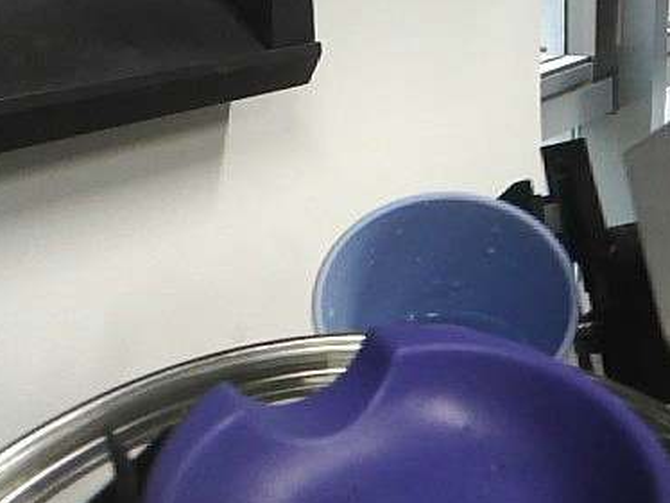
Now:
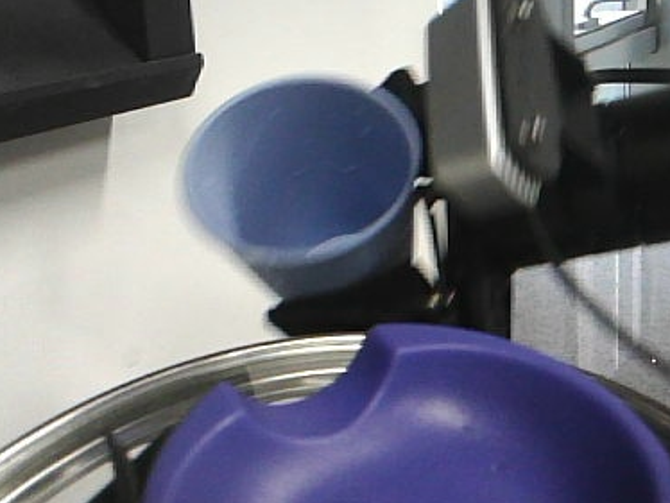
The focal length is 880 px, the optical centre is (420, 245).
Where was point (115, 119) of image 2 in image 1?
[234, 104]
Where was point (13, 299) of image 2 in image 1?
[135, 273]
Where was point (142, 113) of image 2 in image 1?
[260, 99]
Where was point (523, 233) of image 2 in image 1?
moved
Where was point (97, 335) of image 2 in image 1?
[208, 311]
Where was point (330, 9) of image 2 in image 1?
[435, 3]
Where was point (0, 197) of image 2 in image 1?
[128, 176]
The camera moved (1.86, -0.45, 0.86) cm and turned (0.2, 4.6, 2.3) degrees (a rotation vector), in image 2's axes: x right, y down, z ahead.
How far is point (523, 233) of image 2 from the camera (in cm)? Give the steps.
In image 1: it moved, so can't triangulate
Estimated depth ≈ 30.1 cm
